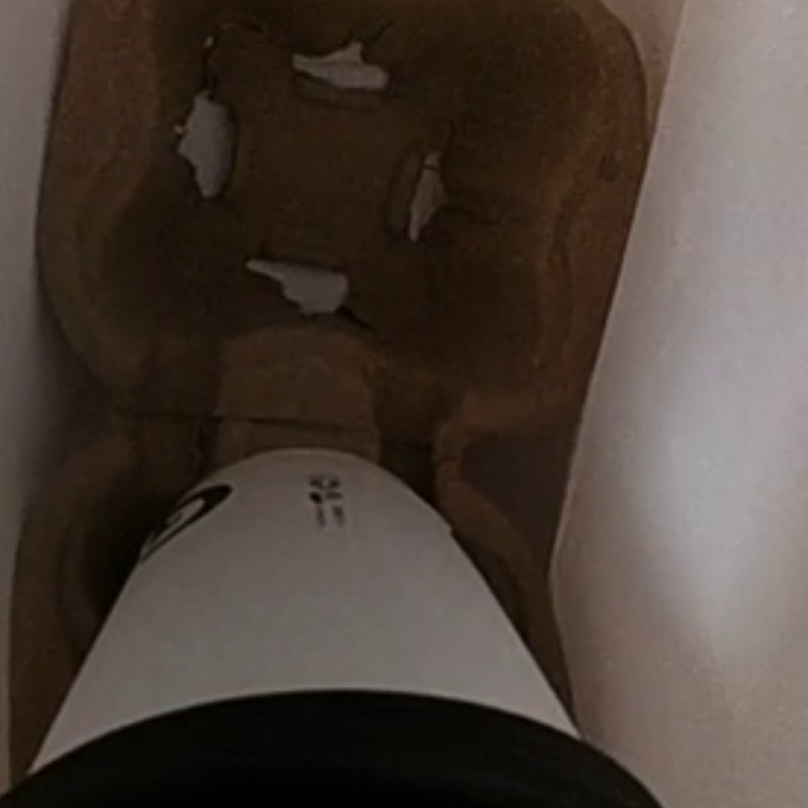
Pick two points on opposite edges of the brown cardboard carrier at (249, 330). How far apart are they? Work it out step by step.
Actual size ≈ 10.6 cm
Edge pixels: (56, 318), (594, 354)
Size in the image = √((594 - 56)² + (354 - 318)²) = 539 px
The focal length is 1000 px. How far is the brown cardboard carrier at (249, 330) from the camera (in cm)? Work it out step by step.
Depth = focal length · actual size / size in the image = 1000 · 10.6 / 539 = 19.7 cm
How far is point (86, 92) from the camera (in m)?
0.171
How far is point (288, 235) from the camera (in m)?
0.215
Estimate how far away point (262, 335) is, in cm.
20.2
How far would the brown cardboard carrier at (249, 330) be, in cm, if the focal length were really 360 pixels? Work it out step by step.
Depth = focal length · actual size / size in the image = 360 · 10.6 / 539 = 7.1 cm
